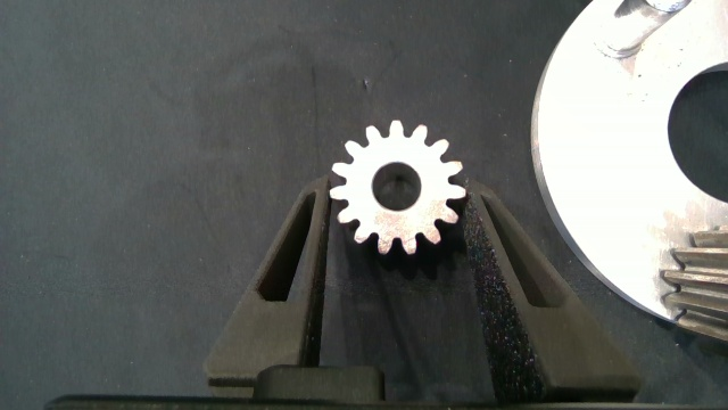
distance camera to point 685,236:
4.9 inches
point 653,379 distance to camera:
5.0 inches
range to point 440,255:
5.3 inches
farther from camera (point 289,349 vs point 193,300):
point 193,300
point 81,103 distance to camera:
5.9 inches
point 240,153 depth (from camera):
5.7 inches
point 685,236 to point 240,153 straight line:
6.4 inches
